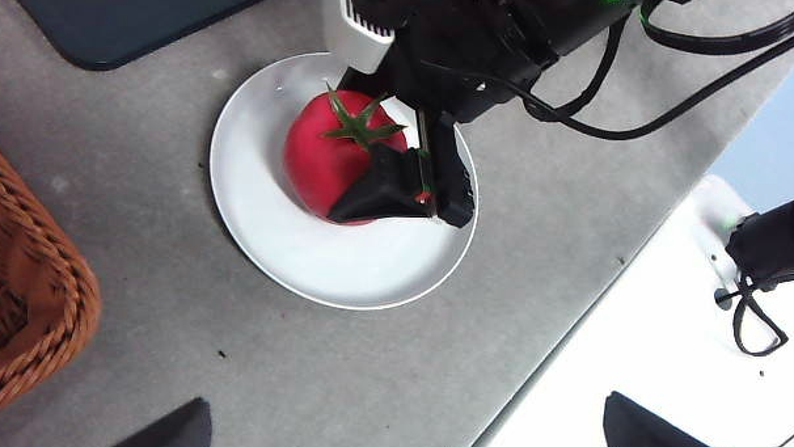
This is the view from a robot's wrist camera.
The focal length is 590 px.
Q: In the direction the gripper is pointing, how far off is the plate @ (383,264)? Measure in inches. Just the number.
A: 11.0
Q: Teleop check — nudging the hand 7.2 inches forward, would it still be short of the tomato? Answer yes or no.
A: yes
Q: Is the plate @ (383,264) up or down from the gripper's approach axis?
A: down
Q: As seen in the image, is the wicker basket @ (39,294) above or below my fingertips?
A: above
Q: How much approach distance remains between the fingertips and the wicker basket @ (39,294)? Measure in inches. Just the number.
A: 6.6
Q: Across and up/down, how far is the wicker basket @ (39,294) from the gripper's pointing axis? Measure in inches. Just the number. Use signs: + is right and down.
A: [-7.3, 1.8]
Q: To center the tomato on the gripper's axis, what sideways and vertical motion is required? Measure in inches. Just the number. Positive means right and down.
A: [-2.0, -0.4]
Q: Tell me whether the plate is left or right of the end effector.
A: left
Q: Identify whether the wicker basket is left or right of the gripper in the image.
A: left
